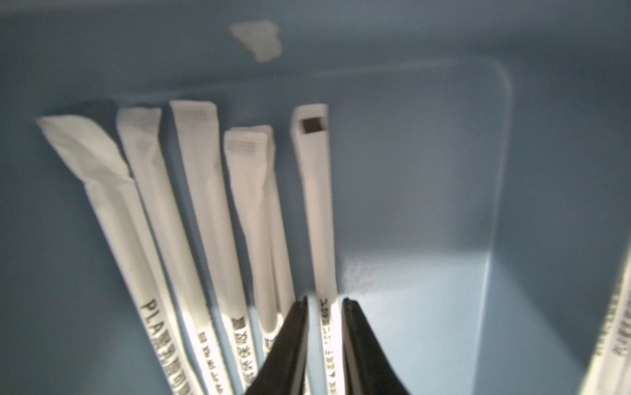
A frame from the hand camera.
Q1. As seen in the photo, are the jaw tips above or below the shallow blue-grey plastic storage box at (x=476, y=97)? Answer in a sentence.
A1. In the photo, the jaw tips are below the shallow blue-grey plastic storage box at (x=476, y=97).

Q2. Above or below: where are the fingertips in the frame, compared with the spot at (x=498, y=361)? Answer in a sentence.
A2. In the frame, the fingertips are above the spot at (x=498, y=361).

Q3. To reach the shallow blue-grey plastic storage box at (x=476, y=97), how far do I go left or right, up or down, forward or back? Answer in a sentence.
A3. Travel 5.7 cm to the right, 8.0 cm up and 2.4 cm forward.

